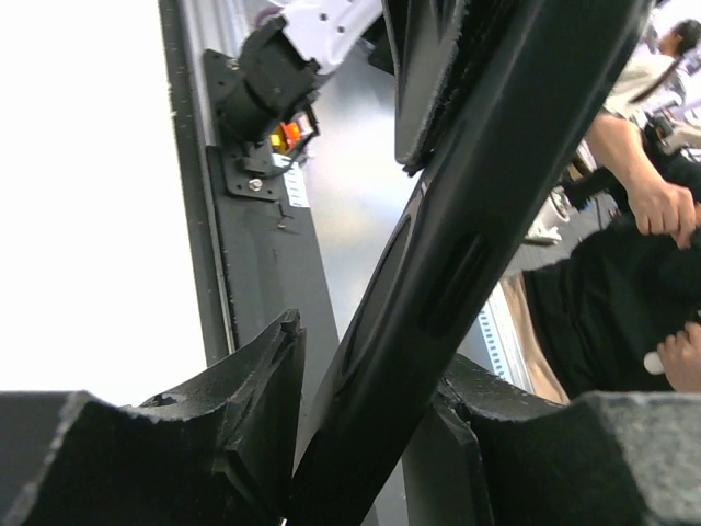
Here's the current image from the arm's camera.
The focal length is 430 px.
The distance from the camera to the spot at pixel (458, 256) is 3 inches.
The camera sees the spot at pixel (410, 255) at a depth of 3 inches.
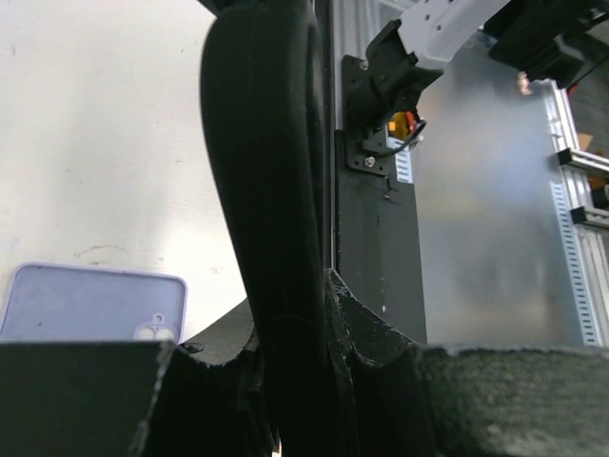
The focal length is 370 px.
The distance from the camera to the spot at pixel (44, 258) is 14 inches.
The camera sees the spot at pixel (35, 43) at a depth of 16 inches.
